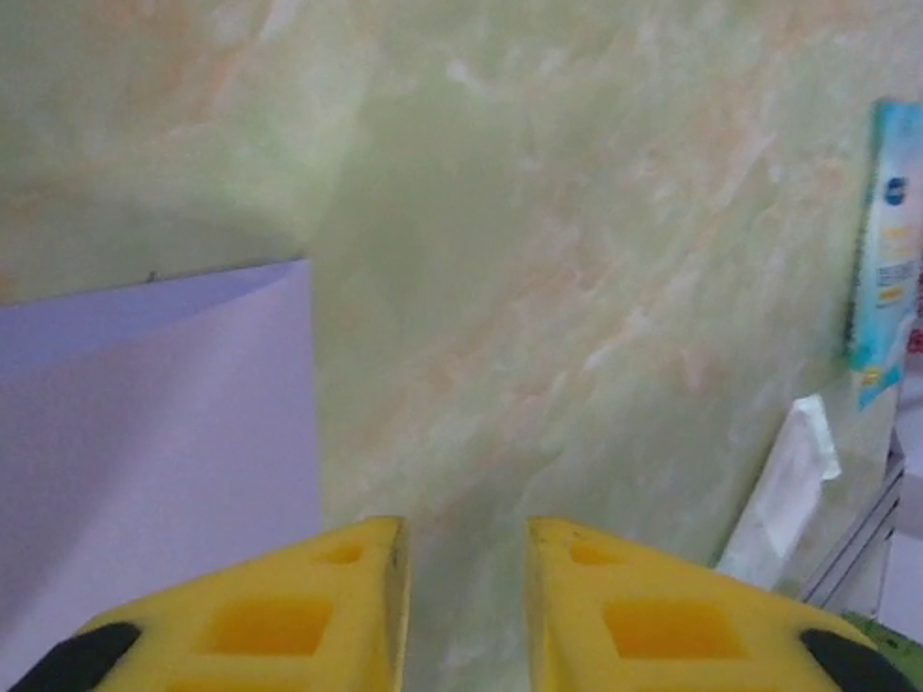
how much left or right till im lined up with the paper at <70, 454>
Estimate: 0.066 m to the left.

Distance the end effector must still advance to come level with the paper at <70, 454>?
About 0.023 m along the axis.

